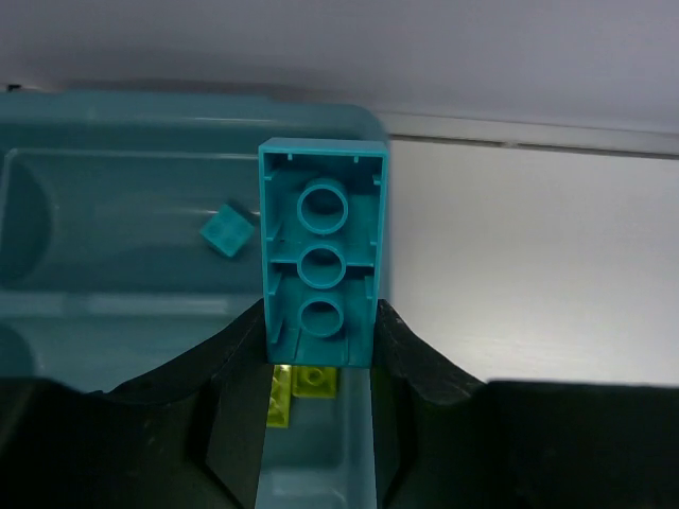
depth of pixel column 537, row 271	14.7 in
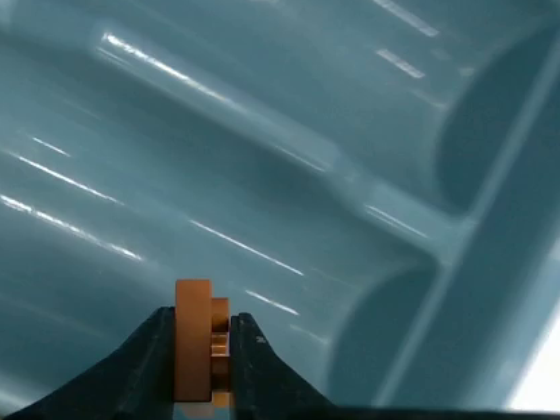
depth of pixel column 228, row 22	9.5 in
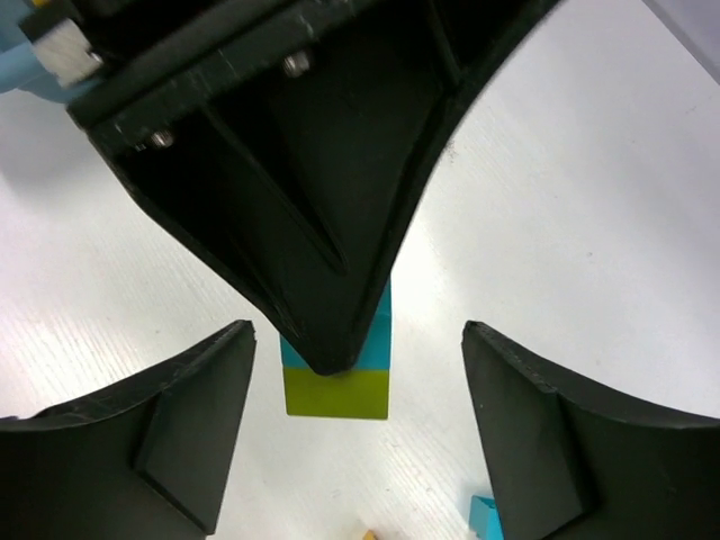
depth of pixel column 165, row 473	3.3 in
